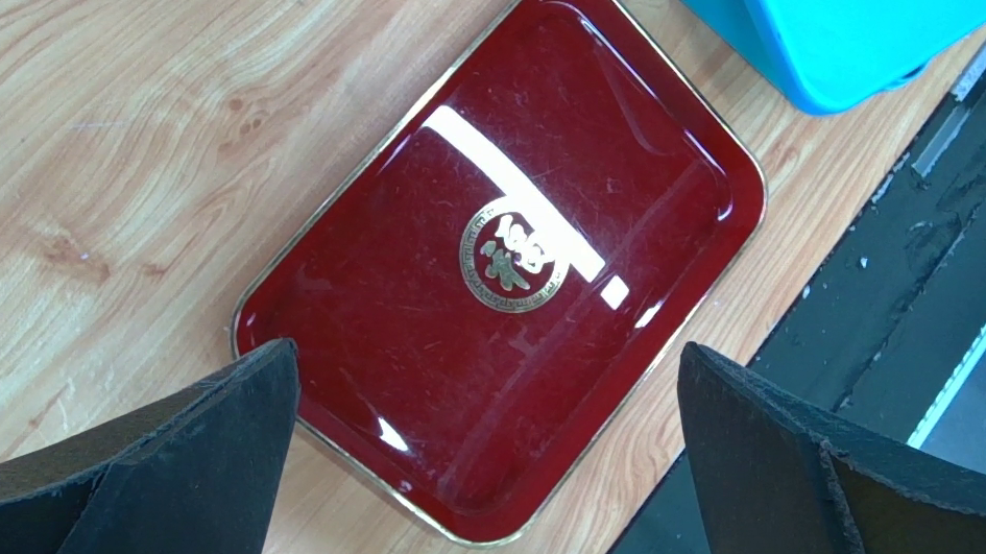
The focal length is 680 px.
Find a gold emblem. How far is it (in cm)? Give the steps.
Location: (515, 272)
Opposite edges: (470, 221), (543, 303)
Apparent span = sqrt((543 - 470)**2 + (303 - 221)**2) = 110 px
Real span ~ 5.4 cm
Depth = focal length * real span / apparent span = 680 * 5.4 / 110 = 33.4 cm
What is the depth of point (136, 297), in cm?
28.1
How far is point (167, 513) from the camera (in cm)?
8.9
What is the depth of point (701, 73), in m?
0.356
